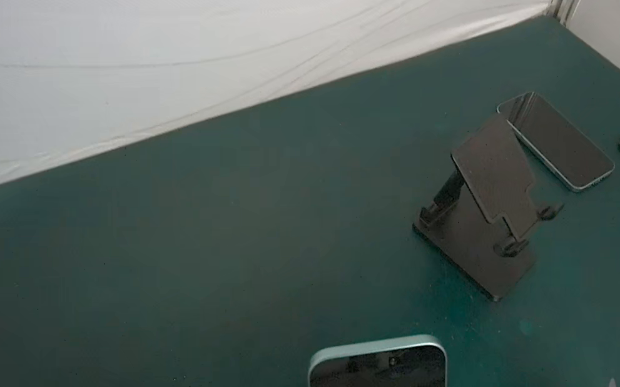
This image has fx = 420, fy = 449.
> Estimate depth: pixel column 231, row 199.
47.0 centimetres
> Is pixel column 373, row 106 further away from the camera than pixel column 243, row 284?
Yes
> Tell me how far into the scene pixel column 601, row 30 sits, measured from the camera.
62.5 centimetres
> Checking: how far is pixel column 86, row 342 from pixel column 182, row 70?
27.7 centimetres
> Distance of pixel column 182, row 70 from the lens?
51.2 centimetres
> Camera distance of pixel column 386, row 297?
38.0 centimetres
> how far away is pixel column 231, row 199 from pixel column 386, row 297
19.3 centimetres
